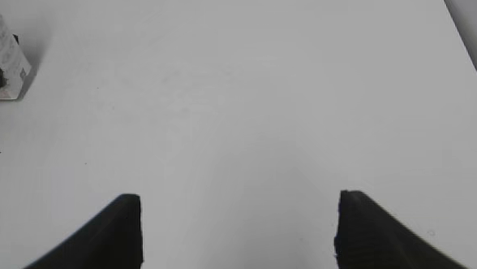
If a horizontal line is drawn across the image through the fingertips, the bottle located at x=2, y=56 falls above it.
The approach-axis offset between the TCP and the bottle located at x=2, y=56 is 30 cm.
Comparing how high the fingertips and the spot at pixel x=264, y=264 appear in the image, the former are higher.
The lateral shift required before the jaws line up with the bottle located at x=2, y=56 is 23 cm left.
